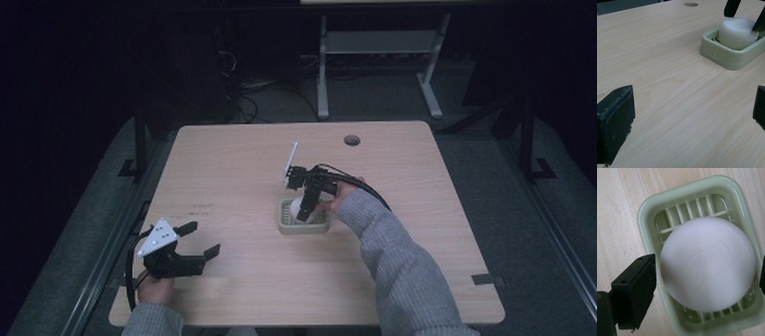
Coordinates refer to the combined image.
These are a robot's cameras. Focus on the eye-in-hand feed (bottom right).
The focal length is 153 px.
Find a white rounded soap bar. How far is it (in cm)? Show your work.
Location: (707, 262)
Endpoints: (708, 217), (708, 311)
Apparent span = 311 - 217 = 94 px
True span ≈ 6.2 cm
Distance = focal length * true span / apparent span = 153 * 6.2 / 94 = 10.1 cm
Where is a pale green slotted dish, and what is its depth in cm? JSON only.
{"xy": [699, 210], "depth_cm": 13.3}
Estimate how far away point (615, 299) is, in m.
0.062
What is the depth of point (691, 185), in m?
0.115
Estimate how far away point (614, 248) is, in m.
0.154
